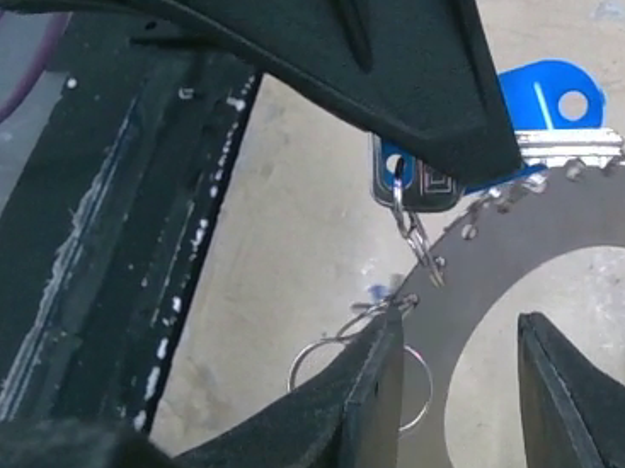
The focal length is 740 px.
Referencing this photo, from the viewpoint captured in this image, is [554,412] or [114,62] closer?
[554,412]

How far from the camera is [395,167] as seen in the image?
0.499ft

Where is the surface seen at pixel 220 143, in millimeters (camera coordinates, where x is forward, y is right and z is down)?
(388, -45, -46)

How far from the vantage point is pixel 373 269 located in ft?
1.068

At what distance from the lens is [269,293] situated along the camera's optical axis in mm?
339

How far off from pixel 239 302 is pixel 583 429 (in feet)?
0.882

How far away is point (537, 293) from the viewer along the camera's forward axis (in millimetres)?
293

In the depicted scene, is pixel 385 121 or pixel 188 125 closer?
pixel 385 121

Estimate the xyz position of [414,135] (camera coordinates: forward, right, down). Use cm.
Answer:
(14.4, 2.0, -1.9)

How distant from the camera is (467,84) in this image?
141 mm

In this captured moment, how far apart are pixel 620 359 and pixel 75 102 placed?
31.5 centimetres

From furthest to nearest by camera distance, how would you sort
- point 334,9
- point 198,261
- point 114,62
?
point 114,62, point 198,261, point 334,9

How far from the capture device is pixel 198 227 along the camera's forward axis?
14.45 inches

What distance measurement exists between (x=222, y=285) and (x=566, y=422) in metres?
0.274

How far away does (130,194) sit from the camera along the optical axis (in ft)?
1.275

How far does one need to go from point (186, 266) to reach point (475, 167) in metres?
0.232

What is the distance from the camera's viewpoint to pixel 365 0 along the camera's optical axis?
141 millimetres

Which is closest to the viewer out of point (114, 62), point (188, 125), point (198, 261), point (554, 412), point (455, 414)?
point (554, 412)

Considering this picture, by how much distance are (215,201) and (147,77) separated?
0.320 feet

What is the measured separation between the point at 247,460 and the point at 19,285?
32.6 cm

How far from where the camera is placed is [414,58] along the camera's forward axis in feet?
0.464

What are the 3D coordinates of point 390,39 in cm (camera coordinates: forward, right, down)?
(14.2, 1.5, -3.8)

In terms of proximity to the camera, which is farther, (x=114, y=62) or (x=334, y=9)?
(x=114, y=62)
